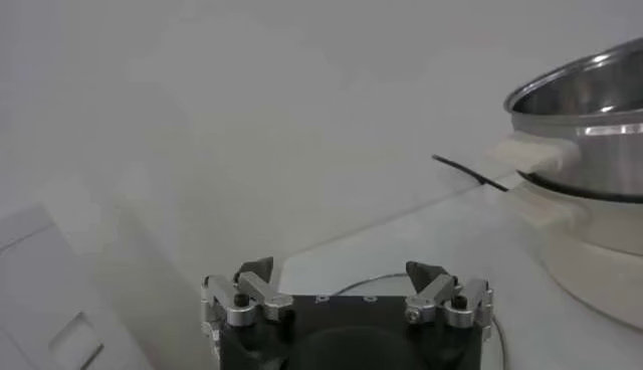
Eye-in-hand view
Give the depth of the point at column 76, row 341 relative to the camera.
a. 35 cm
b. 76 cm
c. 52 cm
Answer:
c. 52 cm
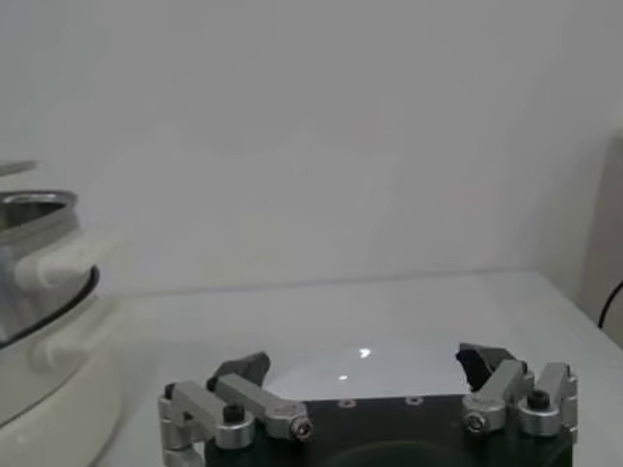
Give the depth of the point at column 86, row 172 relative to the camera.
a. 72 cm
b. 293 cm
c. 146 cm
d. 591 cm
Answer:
a. 72 cm
